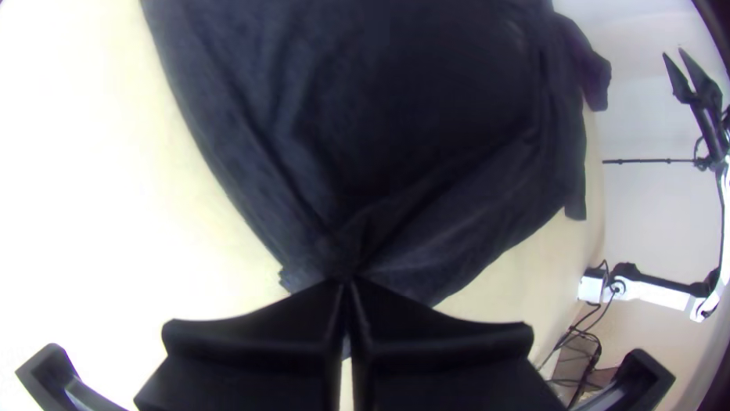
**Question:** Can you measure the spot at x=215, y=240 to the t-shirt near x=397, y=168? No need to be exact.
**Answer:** 13 centimeters

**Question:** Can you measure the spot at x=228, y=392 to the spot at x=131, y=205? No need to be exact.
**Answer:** 12 centimeters

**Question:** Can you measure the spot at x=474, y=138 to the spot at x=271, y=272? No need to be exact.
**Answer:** 21 centimeters

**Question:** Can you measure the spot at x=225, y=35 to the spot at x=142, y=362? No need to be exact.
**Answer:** 21 centimeters

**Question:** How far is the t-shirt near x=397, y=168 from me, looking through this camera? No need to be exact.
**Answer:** 19 centimeters

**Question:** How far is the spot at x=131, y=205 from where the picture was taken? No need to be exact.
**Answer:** 10 centimeters

